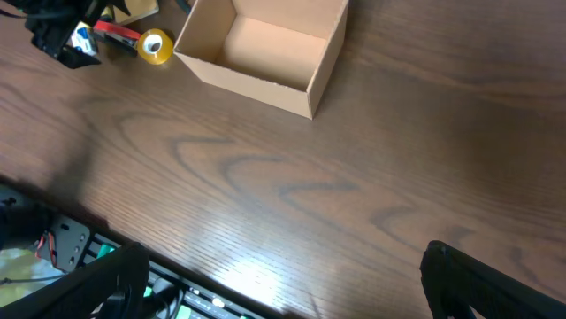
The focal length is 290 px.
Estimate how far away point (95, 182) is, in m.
0.47
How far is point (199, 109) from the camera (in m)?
0.46
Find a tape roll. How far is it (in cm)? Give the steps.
Location: (154, 42)
Endpoints: (143, 34), (167, 59)
Span in pixels = √((167 - 143)² + (59 - 34)²) = 35 px
Real span ≈ 5.9 cm
Distance from the camera = focal length · real span / span in pixels = 290 · 5.9 / 35 = 48.9 cm
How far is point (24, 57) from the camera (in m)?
0.54
